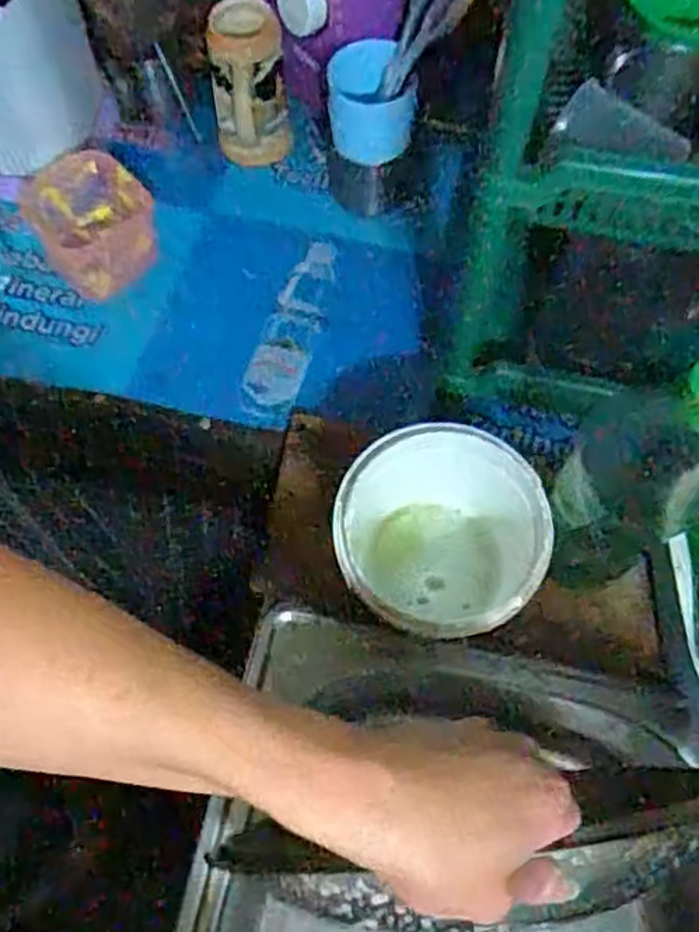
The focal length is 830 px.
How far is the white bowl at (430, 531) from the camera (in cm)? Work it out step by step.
Edges: (331, 531), (554, 531)
Actual span ~ 15.2 cm
Apparent span = 554 - 331 = 223 px
Distance = focal length * actual span / apparent span = 830 * 15.2 / 223 = 56.6 cm
